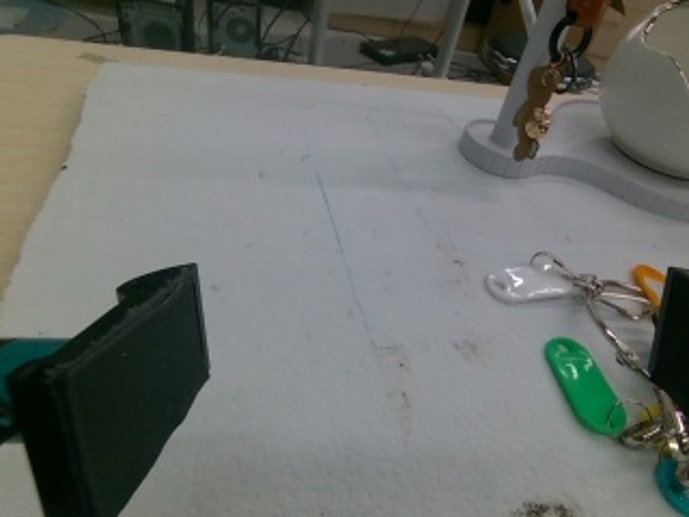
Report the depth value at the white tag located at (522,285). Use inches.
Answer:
9.4in or so.
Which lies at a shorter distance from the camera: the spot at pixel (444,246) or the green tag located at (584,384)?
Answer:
The green tag located at (584,384).
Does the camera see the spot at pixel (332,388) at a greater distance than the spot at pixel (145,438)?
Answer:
Yep.
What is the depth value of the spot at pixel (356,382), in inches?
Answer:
7.2in.
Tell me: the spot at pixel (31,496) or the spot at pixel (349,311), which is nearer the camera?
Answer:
The spot at pixel (31,496) is the nearer one.
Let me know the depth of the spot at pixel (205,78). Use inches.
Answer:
Looks like 13.8in.
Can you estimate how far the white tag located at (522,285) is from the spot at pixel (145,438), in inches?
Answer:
About 8.2in.
